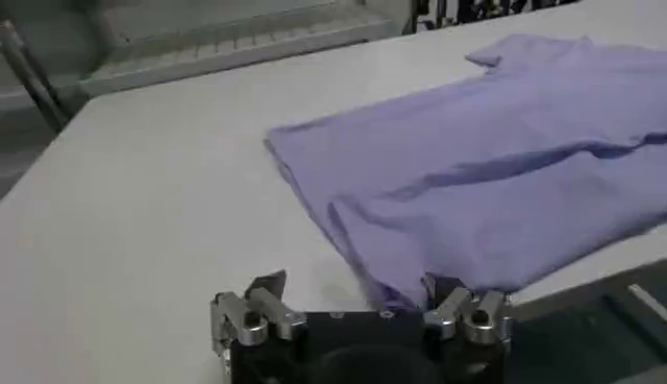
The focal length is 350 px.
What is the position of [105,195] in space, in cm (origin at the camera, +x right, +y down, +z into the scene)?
(-24.4, -0.1, 36.4)

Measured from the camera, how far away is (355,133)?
39.8cm

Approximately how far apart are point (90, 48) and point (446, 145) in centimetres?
120.7

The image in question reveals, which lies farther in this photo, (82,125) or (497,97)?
(82,125)

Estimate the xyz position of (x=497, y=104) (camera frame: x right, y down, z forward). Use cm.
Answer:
(19.6, -11.0, 41.1)

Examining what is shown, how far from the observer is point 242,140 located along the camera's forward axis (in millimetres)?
424

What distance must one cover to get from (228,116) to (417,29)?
1.145m

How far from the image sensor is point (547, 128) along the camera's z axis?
1.171 feet

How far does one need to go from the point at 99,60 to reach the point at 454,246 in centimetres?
128.6

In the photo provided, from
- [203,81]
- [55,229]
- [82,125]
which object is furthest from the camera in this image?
[203,81]

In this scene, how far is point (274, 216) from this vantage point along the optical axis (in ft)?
1.006

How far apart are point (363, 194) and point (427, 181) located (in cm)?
6.0

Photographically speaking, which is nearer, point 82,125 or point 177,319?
point 177,319

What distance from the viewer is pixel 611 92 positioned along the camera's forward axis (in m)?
0.405

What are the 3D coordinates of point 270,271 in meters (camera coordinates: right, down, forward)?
(-0.048, 0.056, 0.258)

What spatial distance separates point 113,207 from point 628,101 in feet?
1.864

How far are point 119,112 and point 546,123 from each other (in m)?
0.605

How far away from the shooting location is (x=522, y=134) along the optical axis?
35.5 centimetres

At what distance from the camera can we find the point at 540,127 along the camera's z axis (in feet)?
1.183

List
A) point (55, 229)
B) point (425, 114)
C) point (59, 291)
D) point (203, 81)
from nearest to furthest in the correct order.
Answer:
point (59, 291)
point (55, 229)
point (425, 114)
point (203, 81)

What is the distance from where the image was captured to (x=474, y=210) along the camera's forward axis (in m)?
0.279

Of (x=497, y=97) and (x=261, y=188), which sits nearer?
(x=261, y=188)

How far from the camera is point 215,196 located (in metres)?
0.339
